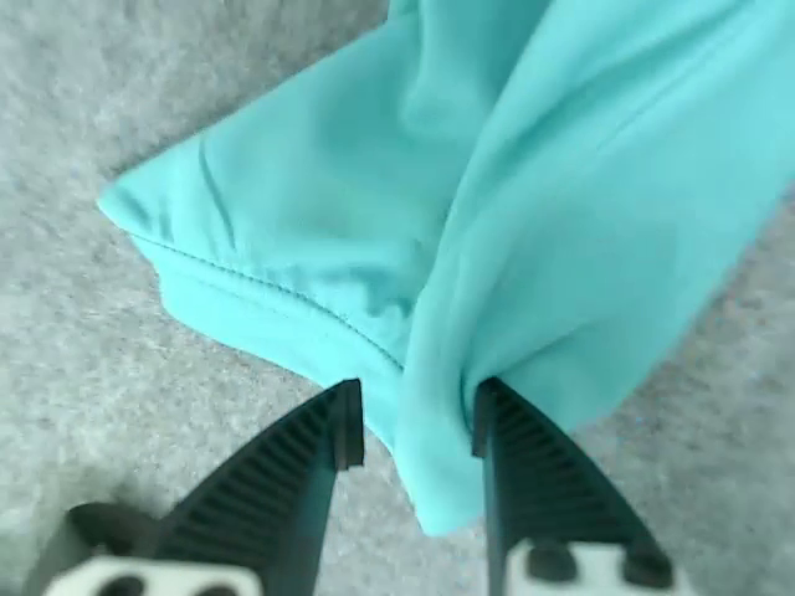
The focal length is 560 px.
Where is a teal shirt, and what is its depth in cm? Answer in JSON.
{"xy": [509, 189], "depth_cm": 14.6}
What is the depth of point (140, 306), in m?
0.201
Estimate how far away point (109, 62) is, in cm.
18.0
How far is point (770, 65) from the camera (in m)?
0.137
